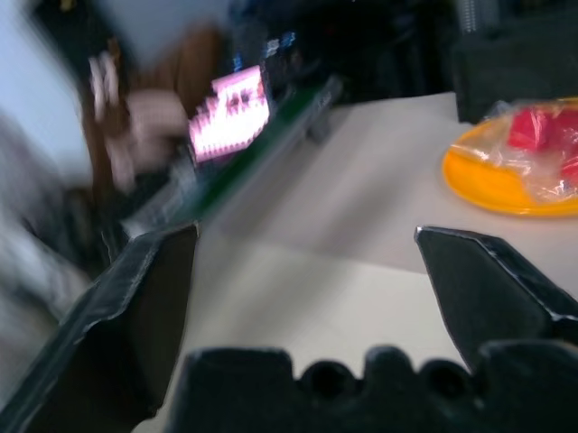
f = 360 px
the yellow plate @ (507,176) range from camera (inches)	14.1
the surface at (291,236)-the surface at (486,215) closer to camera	surface at (486,215)
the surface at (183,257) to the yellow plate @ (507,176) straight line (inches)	14.7
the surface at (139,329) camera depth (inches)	2.5
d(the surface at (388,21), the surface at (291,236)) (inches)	24.8
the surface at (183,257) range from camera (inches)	3.4
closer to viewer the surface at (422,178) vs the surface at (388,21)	surface at (422,178)
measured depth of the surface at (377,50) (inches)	33.1
